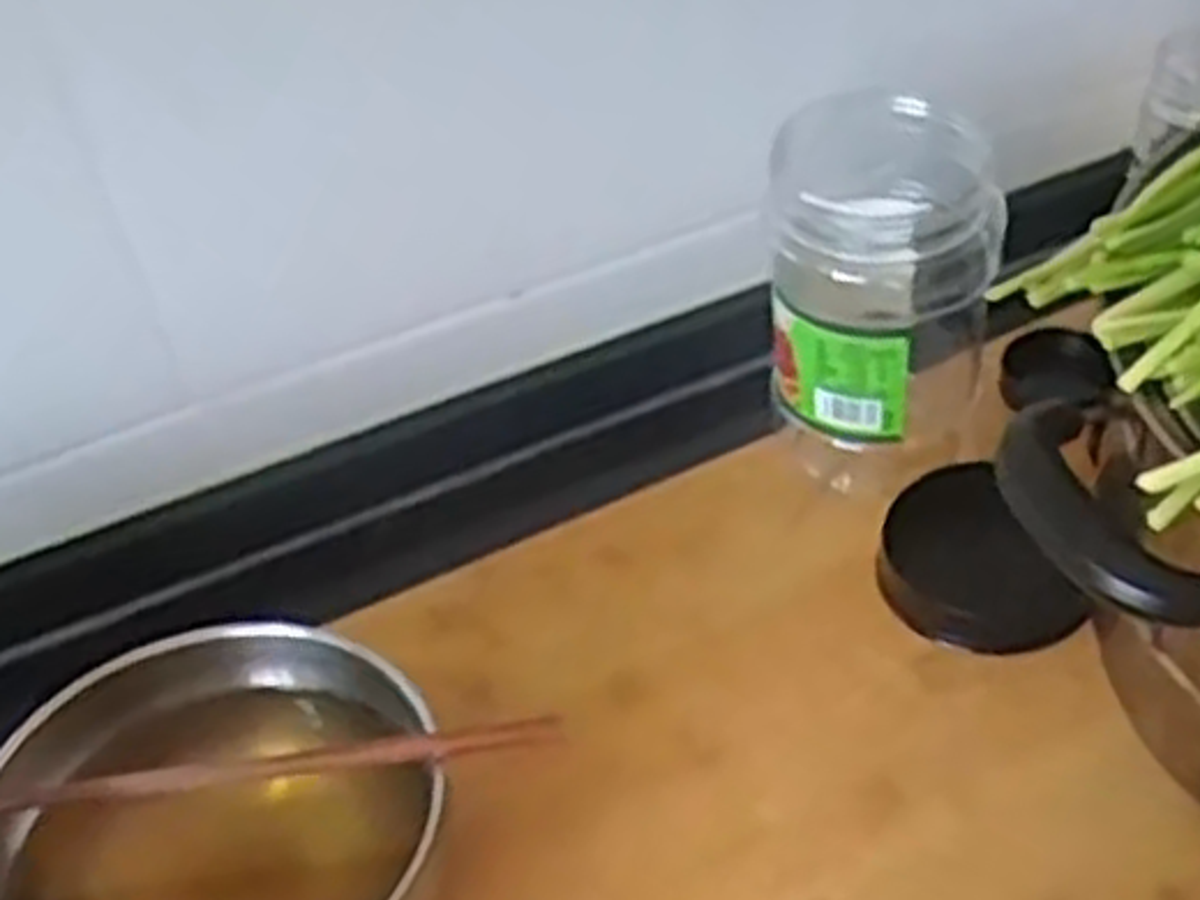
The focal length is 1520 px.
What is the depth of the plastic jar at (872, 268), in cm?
63.0
